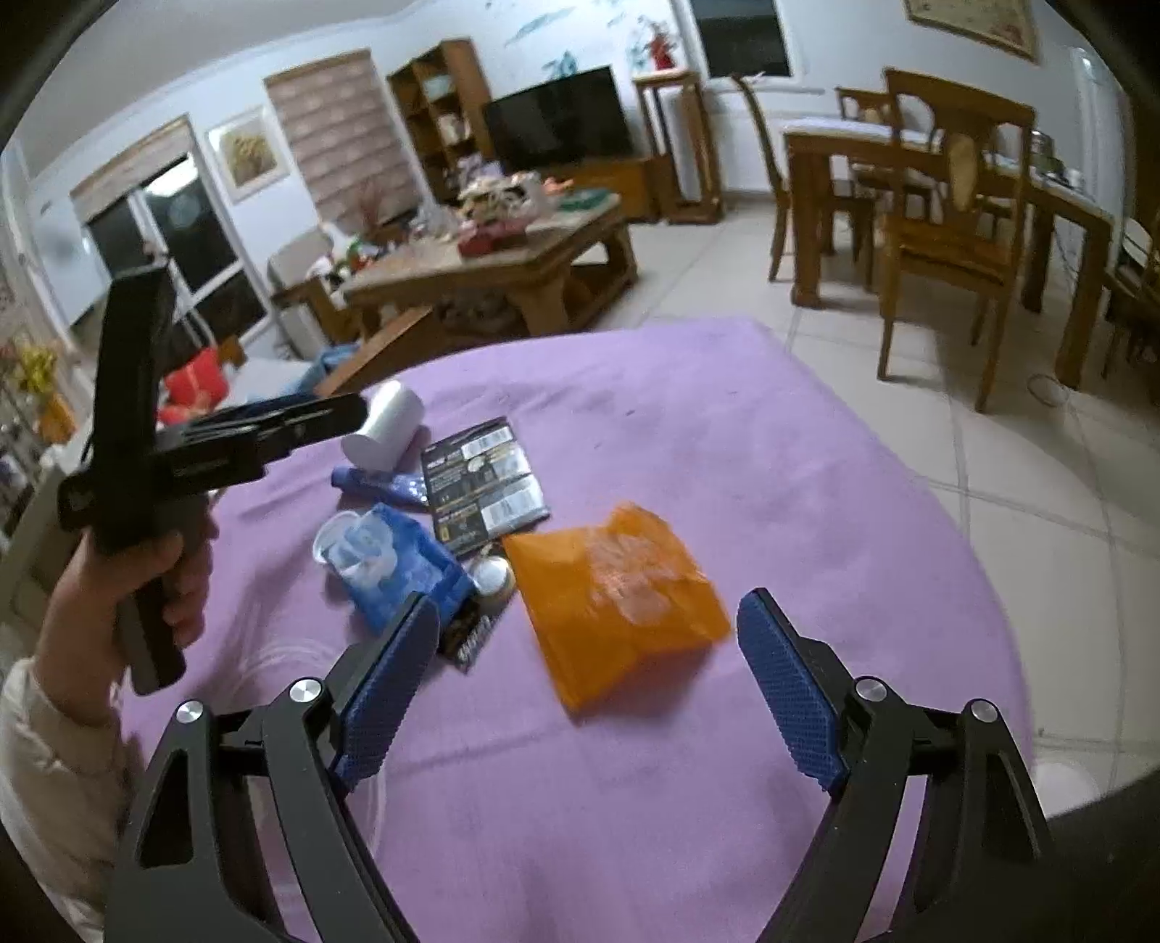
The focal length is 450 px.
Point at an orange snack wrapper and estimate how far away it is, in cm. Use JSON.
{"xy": [618, 594], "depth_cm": 15.6}
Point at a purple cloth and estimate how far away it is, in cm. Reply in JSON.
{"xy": [666, 817], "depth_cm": 12.4}
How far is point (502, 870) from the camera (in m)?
0.119
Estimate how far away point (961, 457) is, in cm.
104.2
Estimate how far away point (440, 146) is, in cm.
334.2
